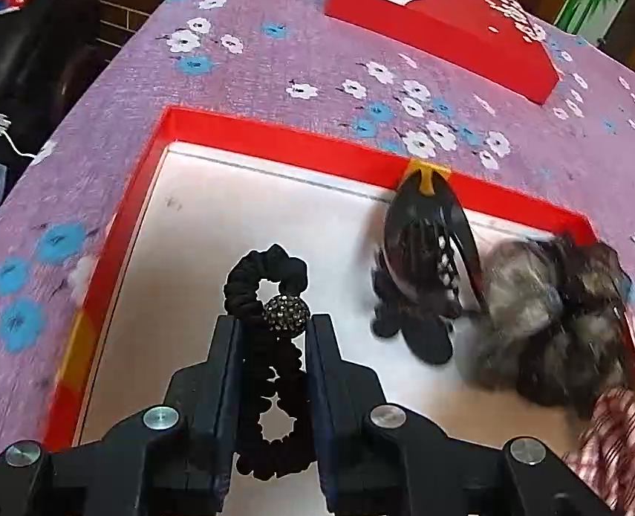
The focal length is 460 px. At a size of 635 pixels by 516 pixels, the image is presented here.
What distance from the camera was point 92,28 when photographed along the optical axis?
78.5 cm

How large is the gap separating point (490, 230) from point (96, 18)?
91.7 cm

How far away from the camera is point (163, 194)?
0.661ft

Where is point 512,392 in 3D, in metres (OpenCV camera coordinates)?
(0.094, 0.066, 0.199)

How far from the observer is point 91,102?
0.23 meters

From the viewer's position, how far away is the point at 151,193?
0.20m

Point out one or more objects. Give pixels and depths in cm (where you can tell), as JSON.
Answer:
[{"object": "open red box", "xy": [278, 133], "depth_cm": 21.4}, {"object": "black hair tie", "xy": [248, 272]}, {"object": "dark sofa", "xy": [18, 33], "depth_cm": 59.7}]

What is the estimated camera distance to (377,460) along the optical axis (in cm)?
7.7

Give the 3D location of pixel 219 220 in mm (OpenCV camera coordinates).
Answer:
(-45, -17, 204)

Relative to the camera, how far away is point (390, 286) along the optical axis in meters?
0.20

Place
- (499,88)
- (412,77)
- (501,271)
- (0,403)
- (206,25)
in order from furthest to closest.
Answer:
1. (499,88)
2. (412,77)
3. (206,25)
4. (501,271)
5. (0,403)

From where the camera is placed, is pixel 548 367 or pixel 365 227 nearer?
pixel 548 367

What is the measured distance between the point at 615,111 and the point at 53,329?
2.045ft

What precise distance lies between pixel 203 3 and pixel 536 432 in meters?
0.37

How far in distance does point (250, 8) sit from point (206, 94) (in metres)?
0.13

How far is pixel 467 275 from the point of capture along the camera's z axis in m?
0.20

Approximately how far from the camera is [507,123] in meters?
0.35

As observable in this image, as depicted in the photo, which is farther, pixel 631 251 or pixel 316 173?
pixel 631 251
